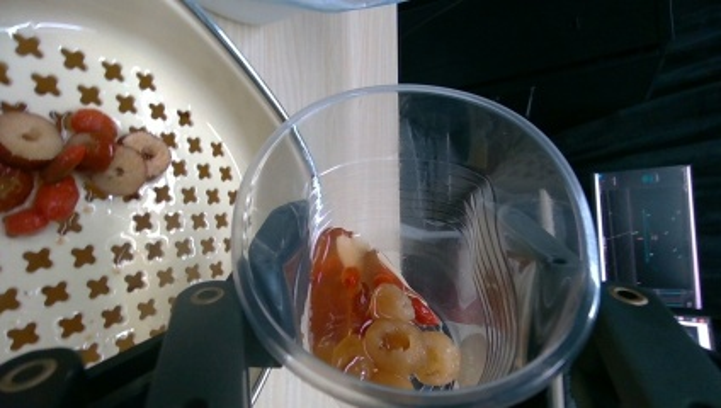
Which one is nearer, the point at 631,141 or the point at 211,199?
the point at 211,199

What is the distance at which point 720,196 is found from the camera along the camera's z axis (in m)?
1.77

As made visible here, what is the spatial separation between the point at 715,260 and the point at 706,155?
51.6 centimetres

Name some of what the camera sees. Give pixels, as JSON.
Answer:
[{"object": "clear cup", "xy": [417, 247]}]

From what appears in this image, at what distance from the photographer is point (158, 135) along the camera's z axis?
13.9 cm

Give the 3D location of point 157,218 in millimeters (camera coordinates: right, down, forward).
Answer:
(-75, 6, 136)

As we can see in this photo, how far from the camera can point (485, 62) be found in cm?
158.1

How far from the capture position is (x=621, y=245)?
175.0 cm

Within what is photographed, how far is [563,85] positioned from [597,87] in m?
0.17

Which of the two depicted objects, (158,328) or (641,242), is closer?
(158,328)

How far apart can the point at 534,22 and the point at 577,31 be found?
16.1cm

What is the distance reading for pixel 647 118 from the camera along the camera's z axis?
6.071 feet

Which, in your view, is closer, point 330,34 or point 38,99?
point 38,99

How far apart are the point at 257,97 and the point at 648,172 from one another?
206.0cm

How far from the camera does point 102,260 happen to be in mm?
120

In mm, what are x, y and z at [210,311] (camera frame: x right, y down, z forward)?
(-27, 20, 67)

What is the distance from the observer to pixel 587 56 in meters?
1.44

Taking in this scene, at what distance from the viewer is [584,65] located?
1443mm
